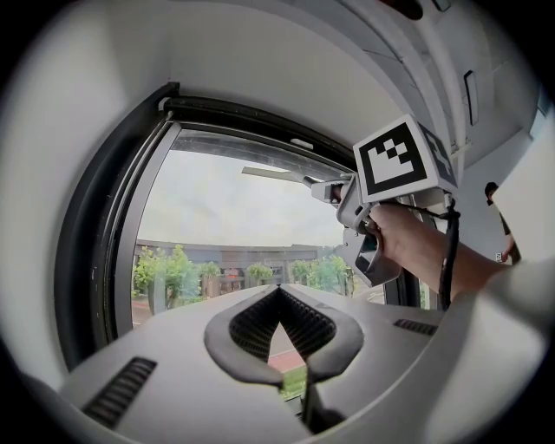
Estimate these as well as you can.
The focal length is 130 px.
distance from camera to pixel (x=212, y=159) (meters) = 0.327
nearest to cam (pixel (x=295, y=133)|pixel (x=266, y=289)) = pixel (x=266, y=289)
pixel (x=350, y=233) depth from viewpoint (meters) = 0.149
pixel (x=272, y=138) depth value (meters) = 0.331
